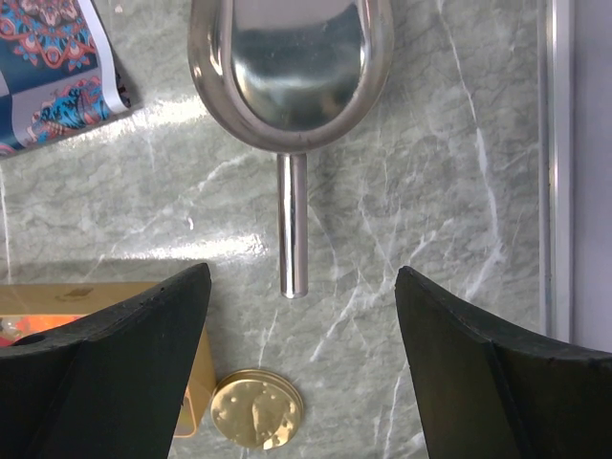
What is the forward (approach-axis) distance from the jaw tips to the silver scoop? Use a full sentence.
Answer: In the pointing direction, the distance still to close between the jaws and the silver scoop is 6.4 inches.
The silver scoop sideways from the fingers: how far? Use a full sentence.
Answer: The lateral shift required before the jaws line up with the silver scoop is 0.5 inches left.
